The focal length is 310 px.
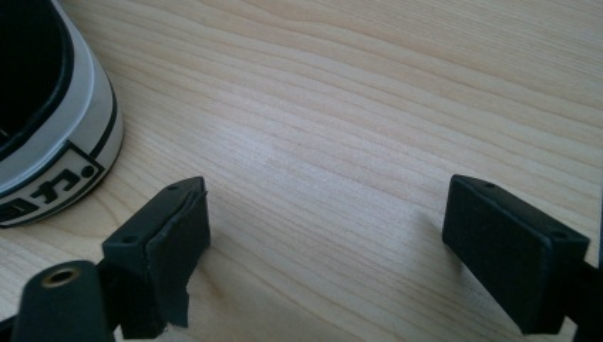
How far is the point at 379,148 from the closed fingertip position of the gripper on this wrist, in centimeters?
2.9

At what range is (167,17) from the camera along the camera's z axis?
6.10 inches

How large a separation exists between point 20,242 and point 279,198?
87 millimetres

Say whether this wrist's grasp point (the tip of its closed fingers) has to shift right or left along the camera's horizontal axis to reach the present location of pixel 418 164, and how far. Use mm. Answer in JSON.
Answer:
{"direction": "right", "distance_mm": 36}

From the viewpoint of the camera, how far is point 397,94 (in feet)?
0.440

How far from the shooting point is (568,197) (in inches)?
4.43

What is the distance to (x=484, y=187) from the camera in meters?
0.080

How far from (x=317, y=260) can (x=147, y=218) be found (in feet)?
0.181

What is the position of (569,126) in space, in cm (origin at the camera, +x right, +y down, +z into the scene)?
(11.2, -1.9, 12.8)

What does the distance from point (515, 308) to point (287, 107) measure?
3.92 inches

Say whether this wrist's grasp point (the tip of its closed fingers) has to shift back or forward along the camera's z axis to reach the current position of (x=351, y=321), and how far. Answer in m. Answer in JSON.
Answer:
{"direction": "back", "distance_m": 0.020}

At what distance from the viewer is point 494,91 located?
5.35 inches

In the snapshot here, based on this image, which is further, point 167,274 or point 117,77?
point 117,77

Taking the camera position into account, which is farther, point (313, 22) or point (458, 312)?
point (313, 22)

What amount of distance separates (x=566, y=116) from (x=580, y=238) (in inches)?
3.97

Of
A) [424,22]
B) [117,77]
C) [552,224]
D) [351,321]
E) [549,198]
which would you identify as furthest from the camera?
[424,22]

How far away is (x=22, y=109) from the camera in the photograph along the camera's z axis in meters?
0.083

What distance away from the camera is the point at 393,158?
0.119 m

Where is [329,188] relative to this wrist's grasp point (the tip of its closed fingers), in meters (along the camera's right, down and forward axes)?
(0.002, -0.002, 0.000)

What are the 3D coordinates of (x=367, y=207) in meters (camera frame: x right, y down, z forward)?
(0.024, 0.013, 0.109)

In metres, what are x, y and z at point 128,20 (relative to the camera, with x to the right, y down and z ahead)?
(-0.086, -0.076, 0.154)

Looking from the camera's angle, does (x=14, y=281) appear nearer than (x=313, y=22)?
Yes

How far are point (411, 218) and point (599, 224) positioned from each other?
66 mm

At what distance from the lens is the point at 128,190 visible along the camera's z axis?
0.364ft

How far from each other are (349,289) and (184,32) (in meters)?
0.139

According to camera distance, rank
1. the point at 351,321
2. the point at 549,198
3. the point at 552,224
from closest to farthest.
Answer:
the point at 552,224 → the point at 351,321 → the point at 549,198

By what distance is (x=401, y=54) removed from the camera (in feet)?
0.478
